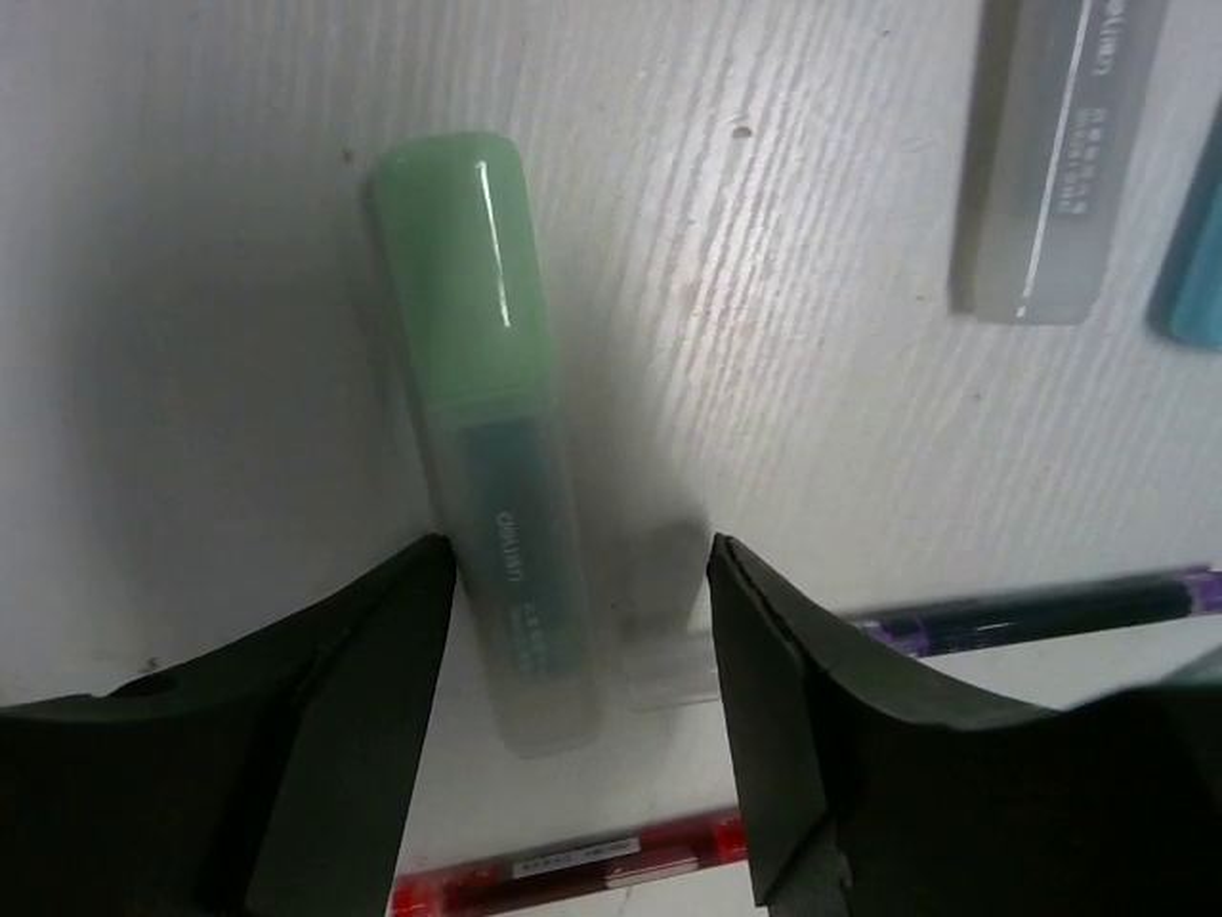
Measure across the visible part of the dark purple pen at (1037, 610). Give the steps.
Physical span ≈ 1.1 cm
Endpoints: (1035, 591), (1041, 638)
Span in pixels = √((1041 - 1035)² + (638 - 591)²) = 47 px
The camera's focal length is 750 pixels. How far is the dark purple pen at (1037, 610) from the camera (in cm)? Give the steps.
Distance from the camera = focal length × physical span / span in pixels = 750 × 1.1 / 47 = 17.6 cm
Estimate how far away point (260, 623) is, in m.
0.15
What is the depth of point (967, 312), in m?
0.15
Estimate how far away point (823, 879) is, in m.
0.08
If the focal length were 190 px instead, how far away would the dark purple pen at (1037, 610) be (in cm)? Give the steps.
Distance from the camera = focal length × physical span / span in pixels = 190 × 1.1 / 47 = 4.4 cm
